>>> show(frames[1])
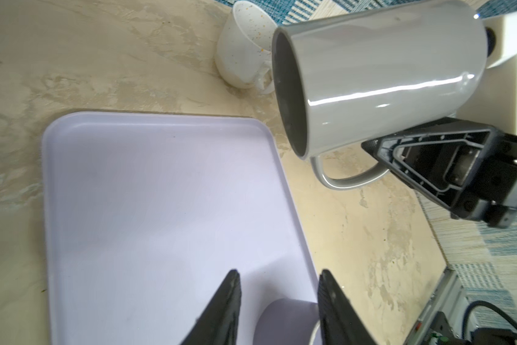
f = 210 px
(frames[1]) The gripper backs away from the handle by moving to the left.
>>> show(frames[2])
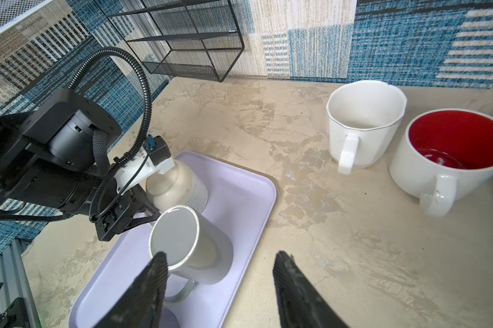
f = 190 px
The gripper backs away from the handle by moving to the left.
